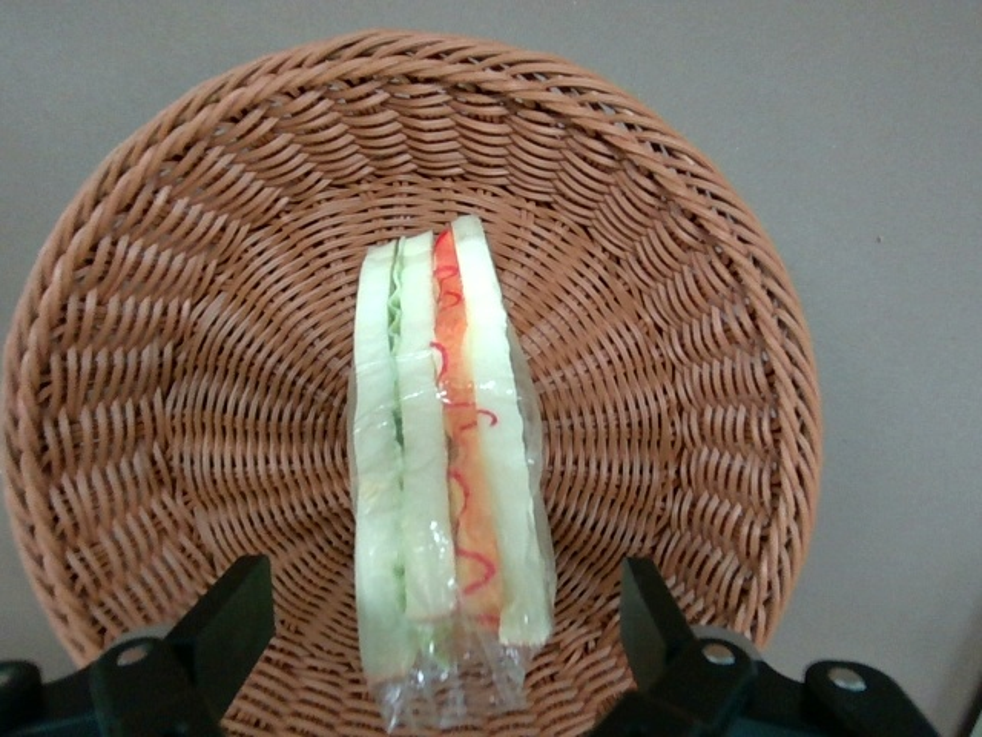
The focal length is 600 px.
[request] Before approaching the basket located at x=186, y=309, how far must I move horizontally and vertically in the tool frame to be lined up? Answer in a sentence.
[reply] Aligning the claw with the basket located at x=186, y=309 in the gripper frame takes 114 millimeters to the left and 66 millimeters up.
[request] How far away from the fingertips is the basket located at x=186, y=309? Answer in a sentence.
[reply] The distance from the fingertips to the basket located at x=186, y=309 is 161 millimeters.
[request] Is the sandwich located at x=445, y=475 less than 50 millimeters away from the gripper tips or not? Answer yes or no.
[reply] Yes.
